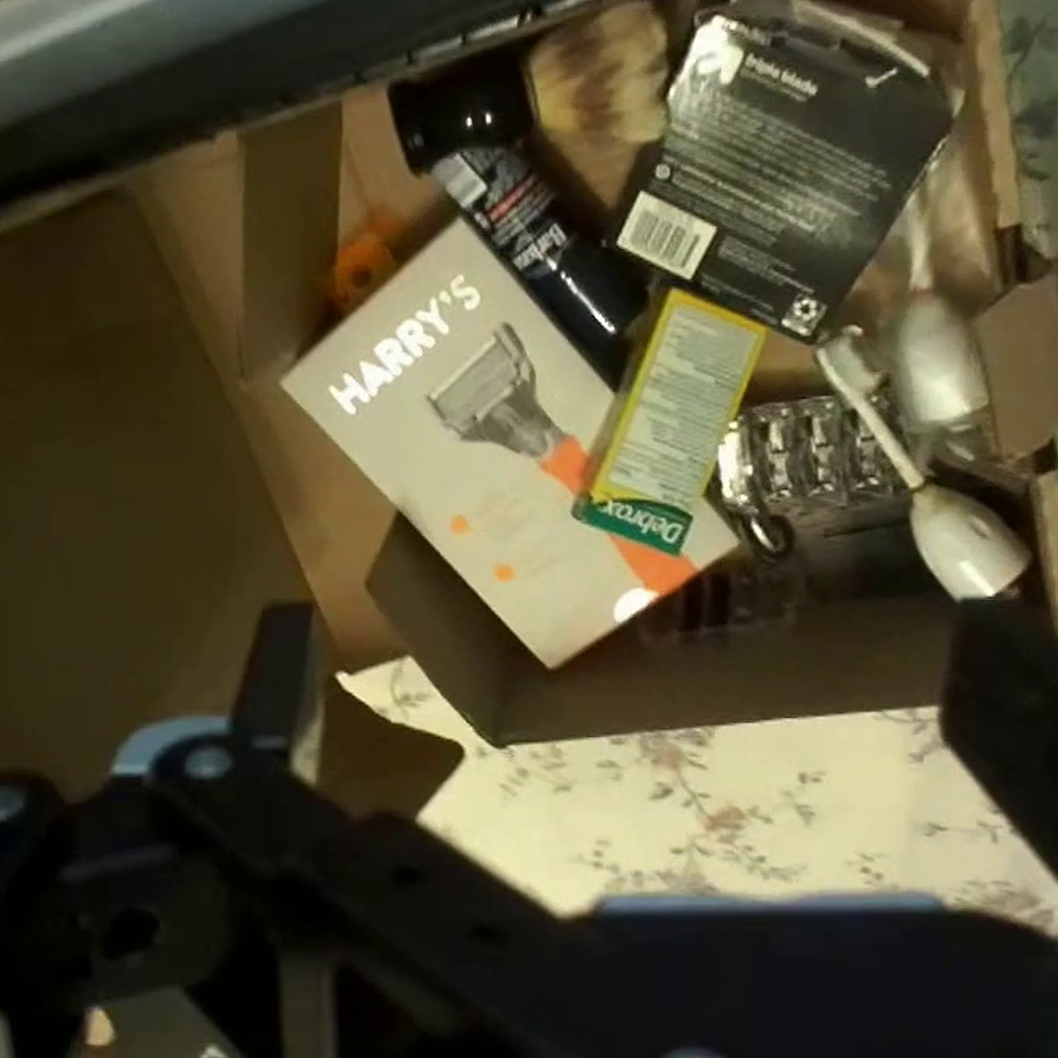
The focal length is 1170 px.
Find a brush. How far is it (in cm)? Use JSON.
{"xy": [605, 69], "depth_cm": 42.7}
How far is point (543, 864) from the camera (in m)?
0.674
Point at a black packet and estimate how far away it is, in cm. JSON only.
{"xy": [792, 149], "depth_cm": 43.2}
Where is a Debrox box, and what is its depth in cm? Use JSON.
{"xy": [680, 404], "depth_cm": 47.6}
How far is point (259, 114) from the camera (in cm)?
40.8
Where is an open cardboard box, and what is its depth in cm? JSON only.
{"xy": [749, 674], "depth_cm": 49.9}
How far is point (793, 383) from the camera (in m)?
0.500
